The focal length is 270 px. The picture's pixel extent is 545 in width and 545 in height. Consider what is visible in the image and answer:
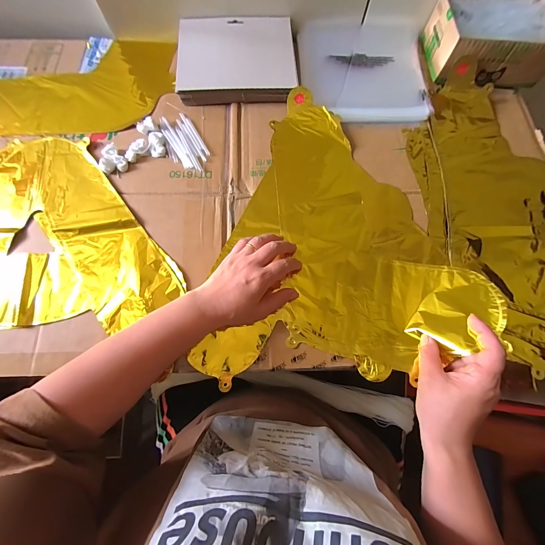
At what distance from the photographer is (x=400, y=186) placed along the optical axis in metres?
0.416

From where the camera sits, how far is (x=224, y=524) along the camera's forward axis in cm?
19.1

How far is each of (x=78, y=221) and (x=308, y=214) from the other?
1.065ft

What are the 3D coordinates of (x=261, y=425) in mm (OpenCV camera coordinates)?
(-15, 214, 379)

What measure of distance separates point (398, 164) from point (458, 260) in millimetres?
171

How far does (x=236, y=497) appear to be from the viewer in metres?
0.214

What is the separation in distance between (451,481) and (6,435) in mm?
388

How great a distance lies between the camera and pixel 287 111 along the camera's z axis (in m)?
0.441

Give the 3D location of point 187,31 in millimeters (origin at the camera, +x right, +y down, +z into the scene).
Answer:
(-147, -416, 466)

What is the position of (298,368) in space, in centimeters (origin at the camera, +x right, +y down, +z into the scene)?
(3.3, 12.2, 34.5)

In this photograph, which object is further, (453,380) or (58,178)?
(58,178)

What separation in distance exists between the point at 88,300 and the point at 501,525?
3.163 ft

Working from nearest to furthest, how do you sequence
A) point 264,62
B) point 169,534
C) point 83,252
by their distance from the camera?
point 169,534
point 83,252
point 264,62

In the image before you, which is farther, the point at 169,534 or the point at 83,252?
the point at 83,252

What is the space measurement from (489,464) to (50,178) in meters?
1.055

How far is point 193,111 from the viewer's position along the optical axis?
1.476ft

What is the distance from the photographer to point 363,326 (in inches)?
13.97

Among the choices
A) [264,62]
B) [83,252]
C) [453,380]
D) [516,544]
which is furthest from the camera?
[516,544]

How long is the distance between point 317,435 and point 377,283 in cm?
22.2

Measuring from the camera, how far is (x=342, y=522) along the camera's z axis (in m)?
0.211

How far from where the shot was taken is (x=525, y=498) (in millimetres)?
614

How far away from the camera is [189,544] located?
17.8cm

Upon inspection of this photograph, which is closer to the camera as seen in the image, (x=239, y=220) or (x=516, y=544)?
(x=239, y=220)
